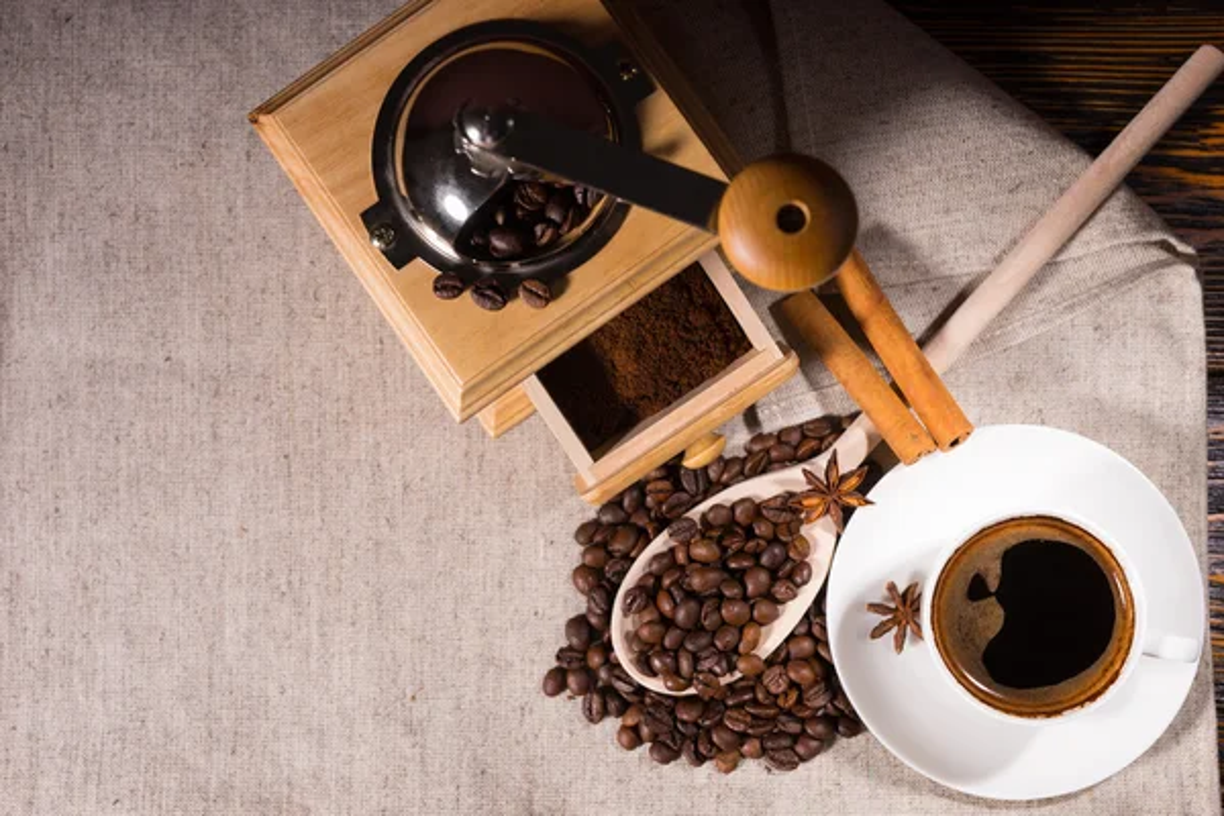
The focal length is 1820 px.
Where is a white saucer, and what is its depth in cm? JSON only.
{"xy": [951, 517], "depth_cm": 70.7}
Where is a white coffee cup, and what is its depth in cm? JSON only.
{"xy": [1133, 647], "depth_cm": 66.8}
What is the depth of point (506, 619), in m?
0.765
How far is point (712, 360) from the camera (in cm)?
71.5
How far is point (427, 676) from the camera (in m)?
0.765
